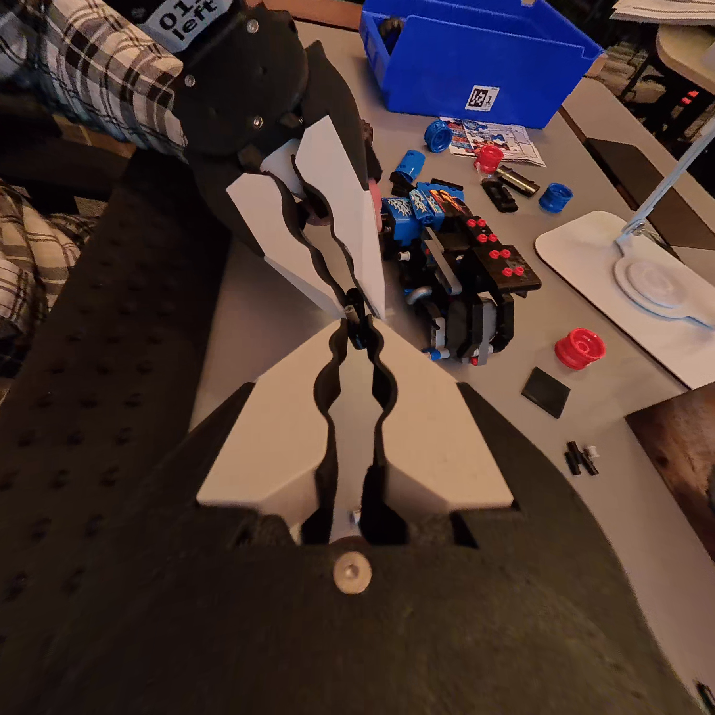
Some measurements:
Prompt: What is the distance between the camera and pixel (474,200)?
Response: Relative to the camera, pixel (474,200) sits at a depth of 38.3 cm.

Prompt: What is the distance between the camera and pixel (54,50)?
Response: Relative to the camera, pixel (54,50) sits at a depth of 25.0 cm.

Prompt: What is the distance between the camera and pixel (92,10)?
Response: Relative to the camera, pixel (92,10) sits at a depth of 24.4 cm.

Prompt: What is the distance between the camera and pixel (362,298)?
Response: Relative to the camera, pixel (362,298) sits at a depth of 16.6 cm.

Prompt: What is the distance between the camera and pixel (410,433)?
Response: Relative to the camera, pixel (410,433) sits at a depth of 7.9 cm.

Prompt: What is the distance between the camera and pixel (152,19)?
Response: Relative to the camera, pixel (152,19) sits at a depth of 12.7 cm.

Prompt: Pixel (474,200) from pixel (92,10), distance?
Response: The actual distance between pixel (474,200) and pixel (92,10) is close to 38.3 cm.

